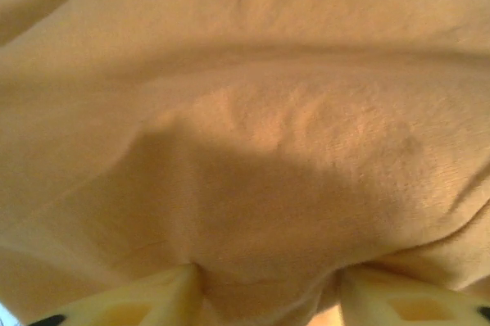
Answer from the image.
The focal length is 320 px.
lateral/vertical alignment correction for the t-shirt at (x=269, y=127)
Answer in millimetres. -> 0 to the left; 45 up
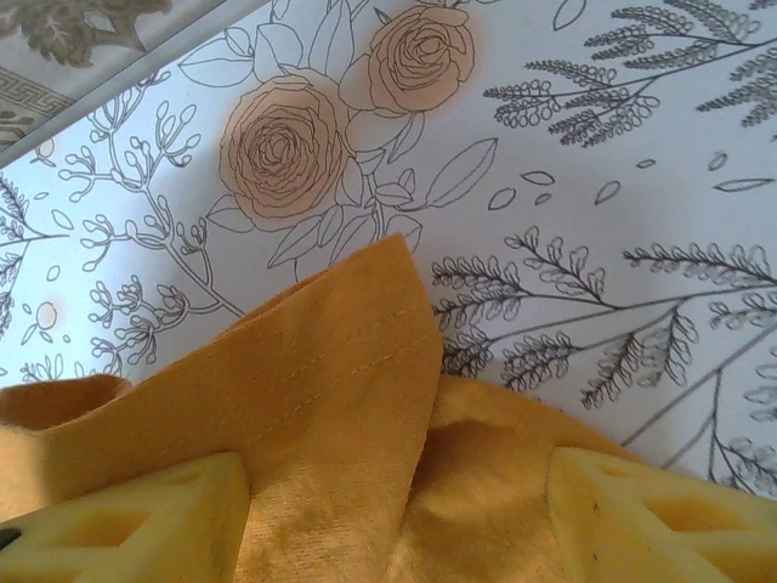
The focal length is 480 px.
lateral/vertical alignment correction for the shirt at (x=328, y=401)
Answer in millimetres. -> 14 to the left; 10 up
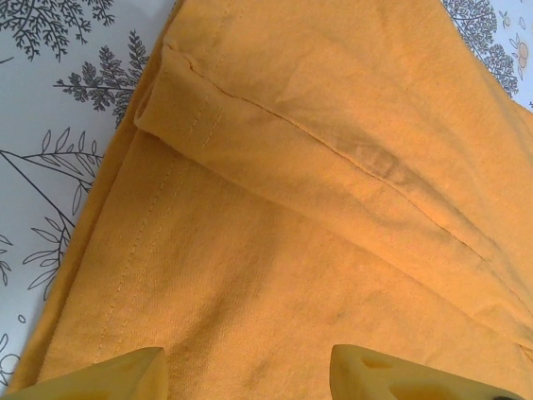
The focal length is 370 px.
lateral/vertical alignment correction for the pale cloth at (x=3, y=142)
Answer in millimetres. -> 75 to the left; 47 up
